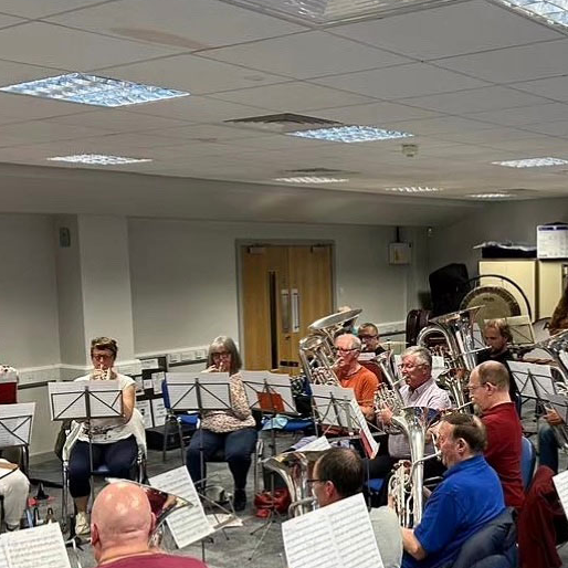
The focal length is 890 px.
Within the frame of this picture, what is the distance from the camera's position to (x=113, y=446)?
6.45 metres

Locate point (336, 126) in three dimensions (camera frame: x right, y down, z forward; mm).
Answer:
(333, -980, 5652)

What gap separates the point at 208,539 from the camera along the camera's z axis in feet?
19.6

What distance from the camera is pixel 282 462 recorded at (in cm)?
381

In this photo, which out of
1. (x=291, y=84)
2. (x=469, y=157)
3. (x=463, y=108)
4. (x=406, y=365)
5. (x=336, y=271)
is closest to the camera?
(x=291, y=84)

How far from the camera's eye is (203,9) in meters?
3.01

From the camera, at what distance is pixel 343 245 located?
507 inches

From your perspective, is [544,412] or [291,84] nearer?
[291,84]

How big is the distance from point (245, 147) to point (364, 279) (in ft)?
23.1

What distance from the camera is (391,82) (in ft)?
13.8

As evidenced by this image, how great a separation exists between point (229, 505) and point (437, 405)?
1845 millimetres

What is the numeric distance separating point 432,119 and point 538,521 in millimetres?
2588

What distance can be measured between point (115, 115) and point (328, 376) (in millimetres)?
2471

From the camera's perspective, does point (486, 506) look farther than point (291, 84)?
No

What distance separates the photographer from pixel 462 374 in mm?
6979

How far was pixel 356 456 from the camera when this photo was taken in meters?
3.53

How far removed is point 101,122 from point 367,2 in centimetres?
267

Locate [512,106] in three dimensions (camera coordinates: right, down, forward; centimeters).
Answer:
(126, -98, 490)

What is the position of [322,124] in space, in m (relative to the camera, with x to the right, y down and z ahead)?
(0.24, -0.97, 5.54)

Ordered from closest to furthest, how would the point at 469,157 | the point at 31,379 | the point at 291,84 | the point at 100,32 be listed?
the point at 100,32
the point at 291,84
the point at 469,157
the point at 31,379

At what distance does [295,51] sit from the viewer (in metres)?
3.57

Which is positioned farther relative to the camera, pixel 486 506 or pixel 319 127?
pixel 319 127

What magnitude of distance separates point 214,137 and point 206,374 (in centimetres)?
174
